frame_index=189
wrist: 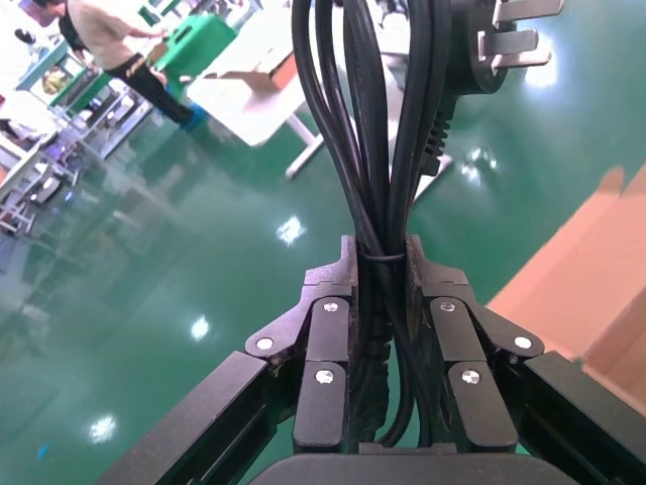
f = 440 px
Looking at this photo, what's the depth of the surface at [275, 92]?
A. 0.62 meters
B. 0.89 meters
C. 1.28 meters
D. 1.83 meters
C.
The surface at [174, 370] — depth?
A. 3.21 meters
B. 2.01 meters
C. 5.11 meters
B.
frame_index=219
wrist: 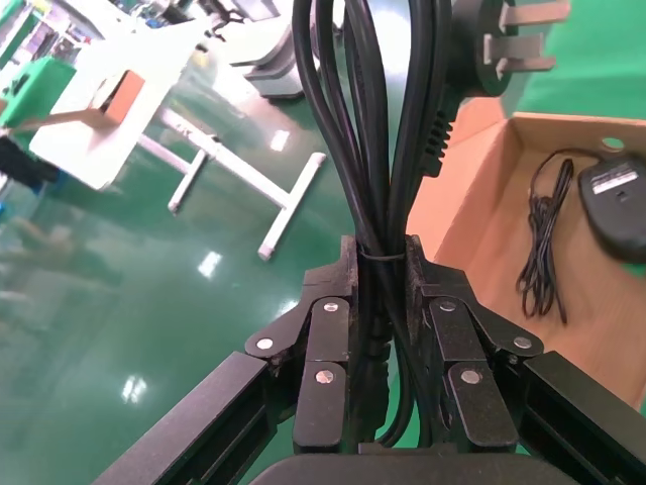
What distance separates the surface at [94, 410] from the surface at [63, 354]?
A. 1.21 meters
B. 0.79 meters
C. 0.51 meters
C.
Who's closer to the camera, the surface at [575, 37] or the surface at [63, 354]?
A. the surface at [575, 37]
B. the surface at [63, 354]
A.
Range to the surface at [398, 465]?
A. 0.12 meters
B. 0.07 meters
B.
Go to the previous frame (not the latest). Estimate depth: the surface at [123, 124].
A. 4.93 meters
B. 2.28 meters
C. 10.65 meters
A.
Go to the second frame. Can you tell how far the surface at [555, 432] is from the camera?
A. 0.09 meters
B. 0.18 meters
A.
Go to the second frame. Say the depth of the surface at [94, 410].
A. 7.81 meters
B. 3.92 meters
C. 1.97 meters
C.
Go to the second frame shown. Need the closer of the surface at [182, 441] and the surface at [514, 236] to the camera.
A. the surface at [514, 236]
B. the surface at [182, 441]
B.
